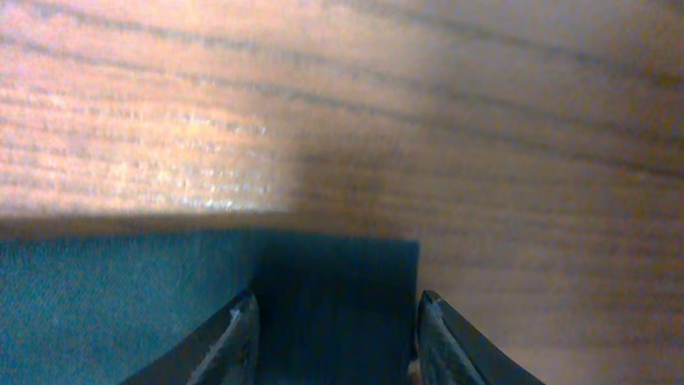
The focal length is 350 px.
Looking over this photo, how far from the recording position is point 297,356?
0.101 m

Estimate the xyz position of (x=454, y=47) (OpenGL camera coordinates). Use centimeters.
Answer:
(3.5, 4.3, -10.3)

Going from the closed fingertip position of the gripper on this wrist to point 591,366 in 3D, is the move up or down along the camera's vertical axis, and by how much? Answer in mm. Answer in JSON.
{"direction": "down", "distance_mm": 17}

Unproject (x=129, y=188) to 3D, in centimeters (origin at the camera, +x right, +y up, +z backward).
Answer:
(-6.1, 0.1, -10.1)

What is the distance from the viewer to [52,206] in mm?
101

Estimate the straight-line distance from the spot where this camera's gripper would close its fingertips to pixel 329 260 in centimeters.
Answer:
1.6

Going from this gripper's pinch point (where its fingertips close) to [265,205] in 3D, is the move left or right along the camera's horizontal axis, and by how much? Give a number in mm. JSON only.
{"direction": "left", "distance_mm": 21}

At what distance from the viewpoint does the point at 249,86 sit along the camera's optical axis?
102 millimetres

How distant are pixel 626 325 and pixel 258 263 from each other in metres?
0.111

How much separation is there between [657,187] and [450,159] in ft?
0.208

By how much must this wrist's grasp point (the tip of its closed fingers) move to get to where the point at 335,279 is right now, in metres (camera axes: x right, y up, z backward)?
(-0.001, 0.009, -0.007)

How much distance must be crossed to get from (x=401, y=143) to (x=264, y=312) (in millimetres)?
64

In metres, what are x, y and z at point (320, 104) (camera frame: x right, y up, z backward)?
(-0.006, 0.025, -0.102)

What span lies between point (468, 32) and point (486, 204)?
52mm

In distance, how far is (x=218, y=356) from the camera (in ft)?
0.200

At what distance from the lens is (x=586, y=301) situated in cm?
10.2

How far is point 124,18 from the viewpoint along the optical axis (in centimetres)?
10.2

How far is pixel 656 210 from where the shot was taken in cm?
10.3

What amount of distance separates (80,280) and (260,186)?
5.9 centimetres

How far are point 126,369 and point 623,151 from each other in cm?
16.1

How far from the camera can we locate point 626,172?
0.103 m

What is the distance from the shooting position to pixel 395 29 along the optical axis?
0.338 ft
